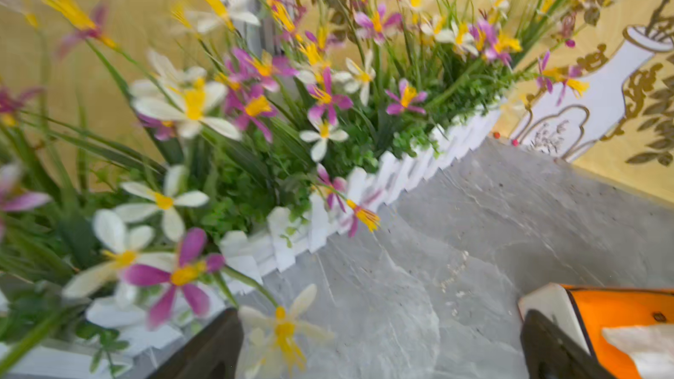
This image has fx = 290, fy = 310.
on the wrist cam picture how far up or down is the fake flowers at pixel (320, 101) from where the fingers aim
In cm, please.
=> 3.5 cm up
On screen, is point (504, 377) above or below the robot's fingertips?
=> below
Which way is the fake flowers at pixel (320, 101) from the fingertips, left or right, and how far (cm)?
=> 3.9 cm to the left
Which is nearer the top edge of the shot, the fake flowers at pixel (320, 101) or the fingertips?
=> the fake flowers at pixel (320, 101)
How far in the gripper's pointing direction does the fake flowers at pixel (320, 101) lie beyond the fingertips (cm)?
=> roughly 13.3 cm
